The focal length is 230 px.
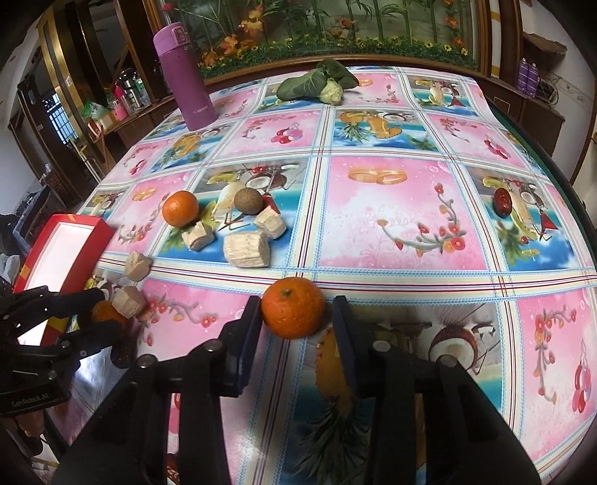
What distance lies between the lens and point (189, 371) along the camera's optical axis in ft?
0.20

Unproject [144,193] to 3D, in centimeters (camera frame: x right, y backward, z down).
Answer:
(-20.9, -26.4, -7.3)

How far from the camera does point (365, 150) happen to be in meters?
0.22

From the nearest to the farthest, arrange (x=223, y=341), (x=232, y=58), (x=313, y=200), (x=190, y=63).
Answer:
(x=223, y=341)
(x=313, y=200)
(x=190, y=63)
(x=232, y=58)

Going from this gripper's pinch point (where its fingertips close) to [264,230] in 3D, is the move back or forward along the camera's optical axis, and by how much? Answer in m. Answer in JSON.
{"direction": "forward", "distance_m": 0.031}

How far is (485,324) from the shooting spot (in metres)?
0.10

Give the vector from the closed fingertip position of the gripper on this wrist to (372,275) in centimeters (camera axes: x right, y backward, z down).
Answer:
(4.7, -0.8, -1.8)

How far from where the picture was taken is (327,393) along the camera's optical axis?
10.0 centimetres

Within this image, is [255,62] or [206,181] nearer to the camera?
[206,181]

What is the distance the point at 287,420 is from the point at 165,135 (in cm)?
53.5

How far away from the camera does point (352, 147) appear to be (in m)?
0.23

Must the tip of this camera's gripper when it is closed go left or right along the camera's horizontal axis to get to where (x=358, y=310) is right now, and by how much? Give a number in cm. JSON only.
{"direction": "right", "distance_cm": 3.5}

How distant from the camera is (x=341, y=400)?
9.7 centimetres

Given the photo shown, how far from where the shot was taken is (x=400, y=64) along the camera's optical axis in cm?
77.4

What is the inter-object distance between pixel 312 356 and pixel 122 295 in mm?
141

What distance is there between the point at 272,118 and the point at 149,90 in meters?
1.48

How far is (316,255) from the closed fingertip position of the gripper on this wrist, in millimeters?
41

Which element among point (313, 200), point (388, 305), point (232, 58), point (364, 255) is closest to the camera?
point (388, 305)

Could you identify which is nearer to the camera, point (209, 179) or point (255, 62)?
point (209, 179)

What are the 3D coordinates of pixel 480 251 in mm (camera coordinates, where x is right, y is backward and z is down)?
(136, -129, 4)

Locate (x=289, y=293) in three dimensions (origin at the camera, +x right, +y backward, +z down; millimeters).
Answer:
(-3, -109, 23)

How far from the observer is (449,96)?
295 mm

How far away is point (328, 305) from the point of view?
0.430 feet

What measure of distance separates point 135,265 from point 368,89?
44.8cm

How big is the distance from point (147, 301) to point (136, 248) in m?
0.07

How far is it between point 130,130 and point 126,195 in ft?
4.79

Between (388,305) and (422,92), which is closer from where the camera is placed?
(388,305)
